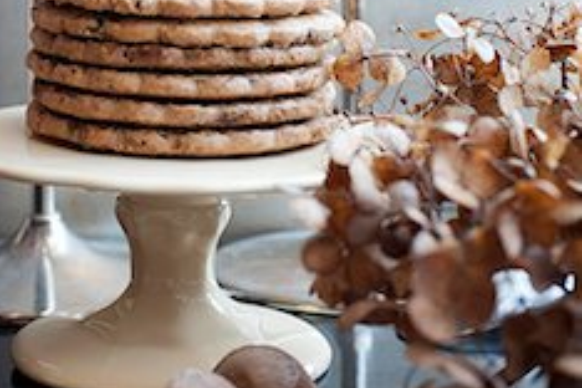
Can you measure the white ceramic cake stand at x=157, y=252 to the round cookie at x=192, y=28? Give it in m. Around 0.057 m
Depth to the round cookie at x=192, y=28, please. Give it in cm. Around 56.4 cm
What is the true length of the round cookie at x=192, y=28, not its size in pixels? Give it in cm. Around 5.9 cm
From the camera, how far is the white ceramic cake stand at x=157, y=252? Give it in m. Around 0.597 m
